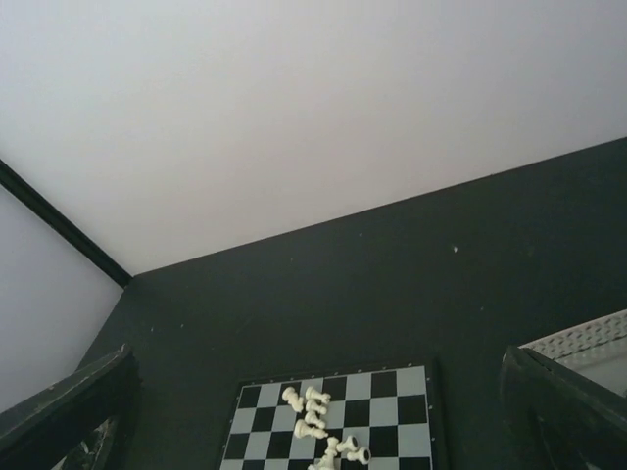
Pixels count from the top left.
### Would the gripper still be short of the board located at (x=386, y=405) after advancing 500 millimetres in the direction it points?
No

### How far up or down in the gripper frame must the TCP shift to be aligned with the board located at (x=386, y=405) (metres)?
Shift 0.283 metres down.

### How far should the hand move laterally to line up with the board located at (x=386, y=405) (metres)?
Maybe 0.078 metres to the right.

